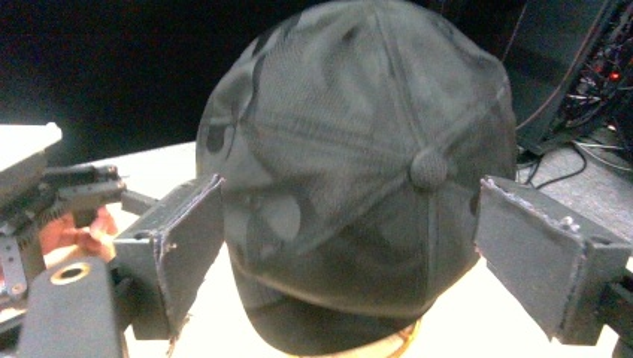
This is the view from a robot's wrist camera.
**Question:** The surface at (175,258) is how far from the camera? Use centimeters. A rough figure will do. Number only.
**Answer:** 7

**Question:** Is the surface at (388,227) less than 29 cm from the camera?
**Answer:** yes

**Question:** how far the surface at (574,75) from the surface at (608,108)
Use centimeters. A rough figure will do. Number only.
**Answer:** 58

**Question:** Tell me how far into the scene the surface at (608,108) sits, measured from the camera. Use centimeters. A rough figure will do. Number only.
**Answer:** 152

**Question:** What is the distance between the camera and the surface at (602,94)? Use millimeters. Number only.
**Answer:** 1427

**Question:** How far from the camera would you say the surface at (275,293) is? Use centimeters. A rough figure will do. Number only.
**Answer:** 25

